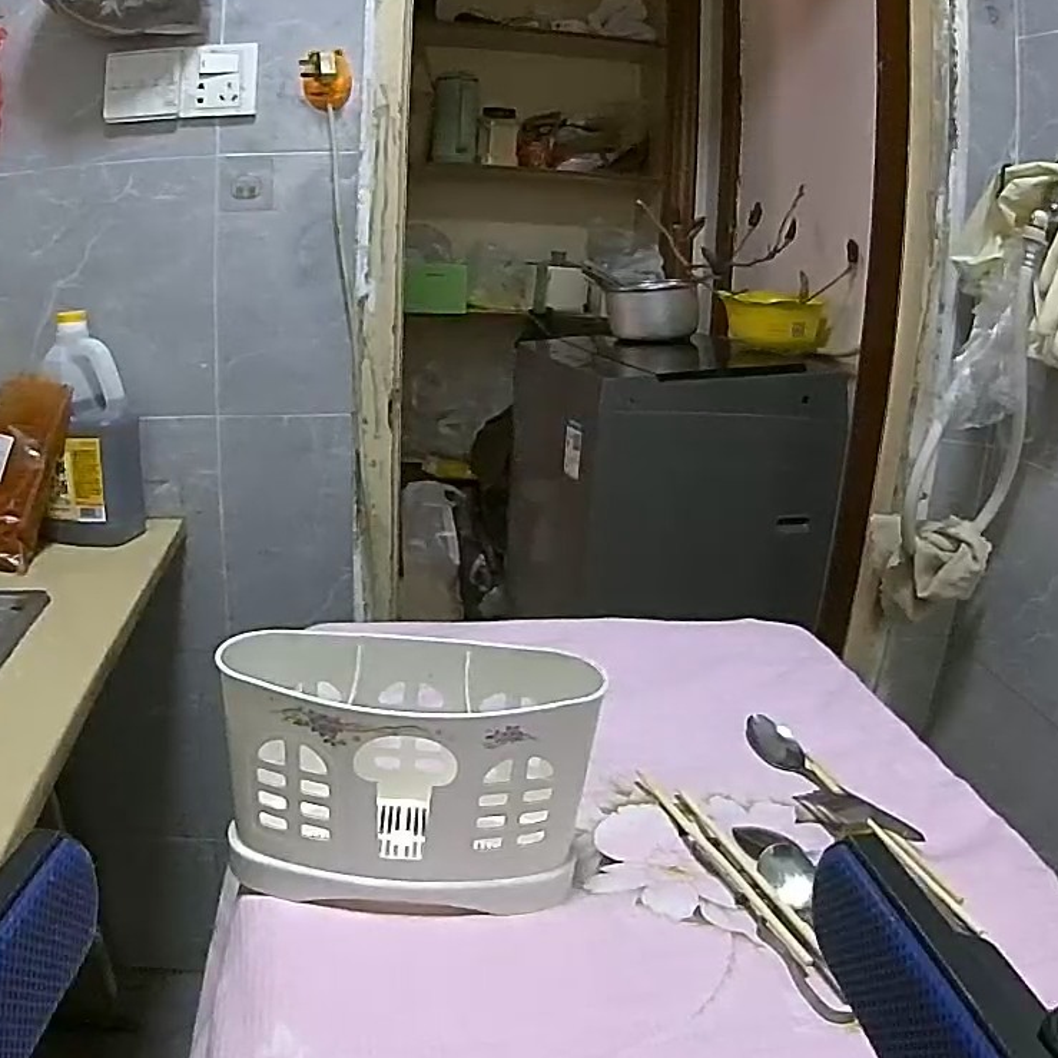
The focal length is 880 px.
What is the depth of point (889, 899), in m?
0.089
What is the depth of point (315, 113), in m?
0.855
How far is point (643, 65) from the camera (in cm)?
203.5
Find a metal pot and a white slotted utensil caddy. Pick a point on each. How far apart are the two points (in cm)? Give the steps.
Metal pot: at (640, 312), depth ≈ 165.9 cm
White slotted utensil caddy: at (394, 770), depth ≈ 40.5 cm
Gap in the image plane ≈ 74.5 cm
Depth gap = 165.9 − 40.5 = 125.4 cm
Distance = √(gap in the image plane² + depth gap²) = √(74.5² + 125.4²) = 145.9 cm
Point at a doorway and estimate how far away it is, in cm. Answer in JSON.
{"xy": [687, 163], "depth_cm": 202.1}
